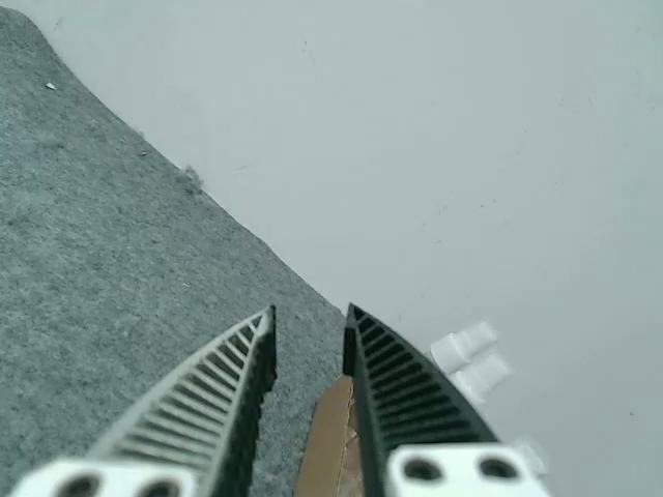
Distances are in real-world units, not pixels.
straight-line distance the spot at x=192, y=132 to the spot at x=646, y=23: 40.1 cm.
3D dist the spot at x=312, y=252 to the spot at x=408, y=44: 21.7 cm.
range to the spot at x=496, y=87: 40.4 cm.
the spot at x=312, y=252 camera range: 49.5 cm.
the spot at x=115, y=461 observed depth: 7.7 cm.
spatial distance the spot at x=179, y=424 to the spot at x=496, y=87: 39.9 cm.
